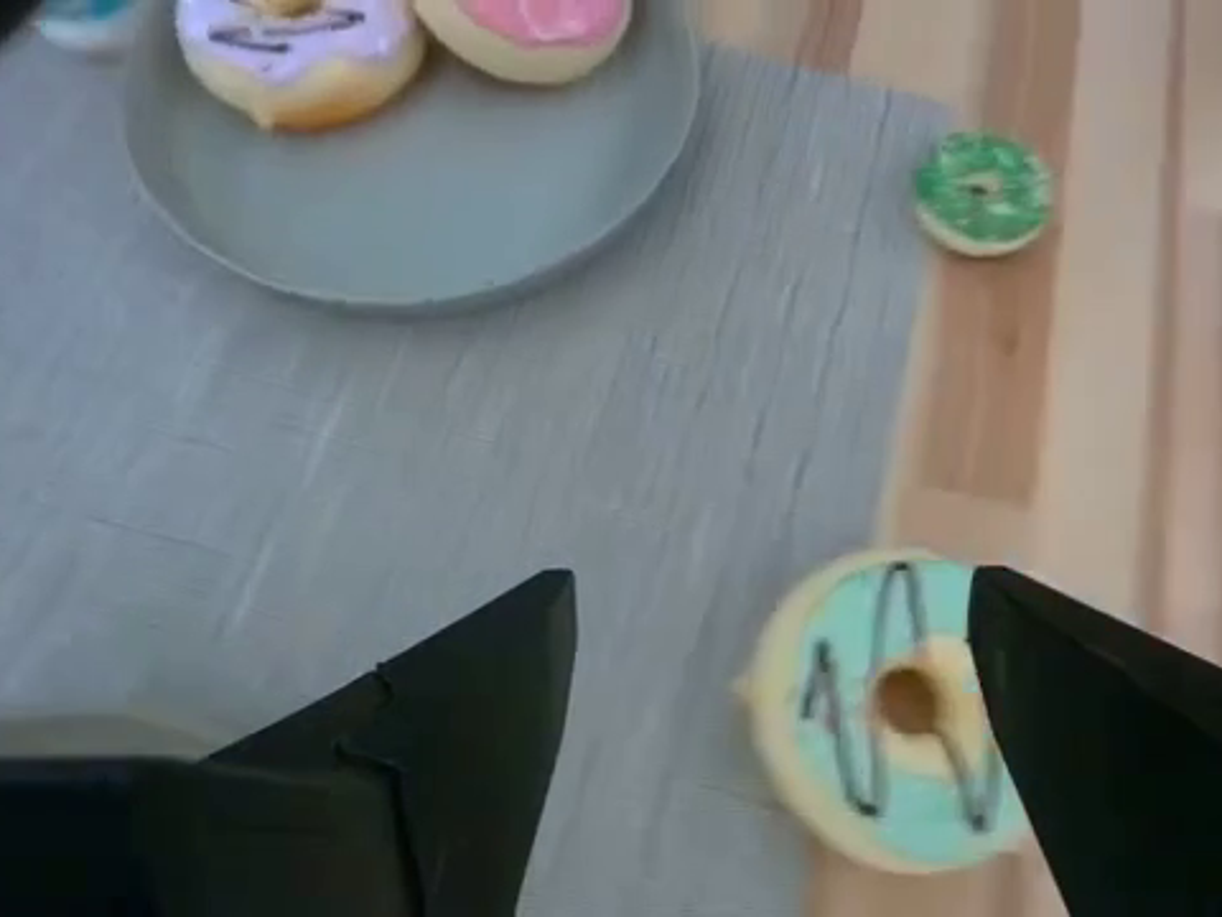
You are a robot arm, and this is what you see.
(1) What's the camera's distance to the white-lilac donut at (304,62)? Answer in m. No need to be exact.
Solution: 0.27 m
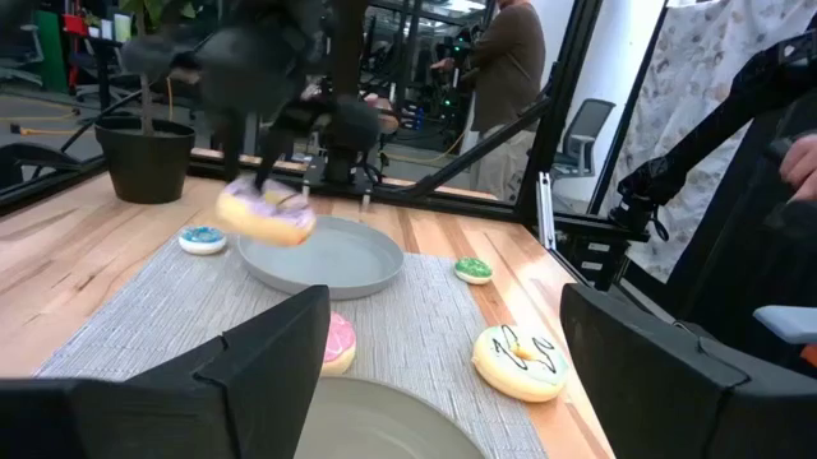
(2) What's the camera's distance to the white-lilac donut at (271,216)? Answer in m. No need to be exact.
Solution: 0.33 m
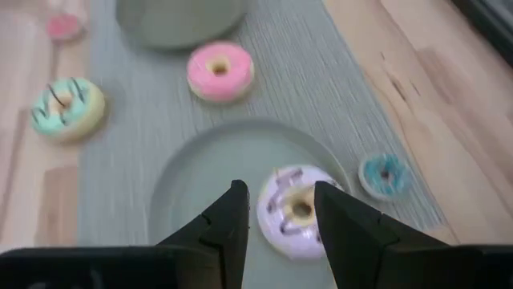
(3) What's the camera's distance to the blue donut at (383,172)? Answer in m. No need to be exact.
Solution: 0.26 m
